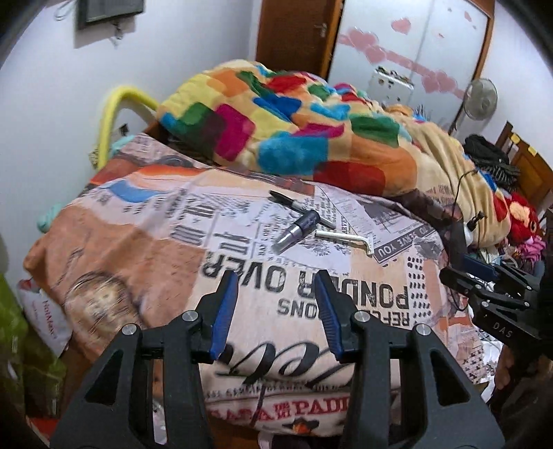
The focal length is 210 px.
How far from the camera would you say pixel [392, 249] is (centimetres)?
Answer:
The camera is 34.0 centimeters from pixel [392, 249].
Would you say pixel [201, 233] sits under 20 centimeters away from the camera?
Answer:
nope
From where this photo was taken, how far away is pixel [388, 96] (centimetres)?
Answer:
Roughly 130.6 centimeters from the viewpoint.
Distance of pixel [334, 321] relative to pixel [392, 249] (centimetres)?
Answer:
32.5 centimeters or so.
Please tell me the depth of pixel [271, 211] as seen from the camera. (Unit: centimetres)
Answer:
I'd estimate 36.7 centimeters.
